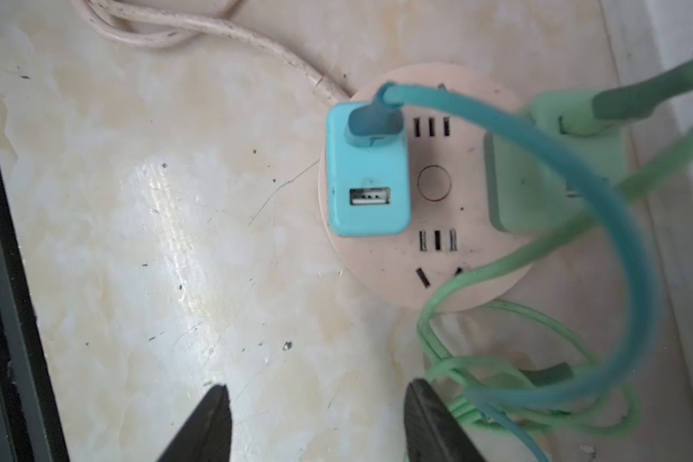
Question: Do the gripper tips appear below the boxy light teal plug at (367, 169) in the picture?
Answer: Yes.

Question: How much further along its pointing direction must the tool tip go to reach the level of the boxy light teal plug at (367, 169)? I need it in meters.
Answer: 0.045 m along the approach axis.

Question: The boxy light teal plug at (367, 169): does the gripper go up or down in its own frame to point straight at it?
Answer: It's up in the gripper's frame.

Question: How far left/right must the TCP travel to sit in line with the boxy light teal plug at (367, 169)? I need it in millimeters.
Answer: About 14 mm to the right.

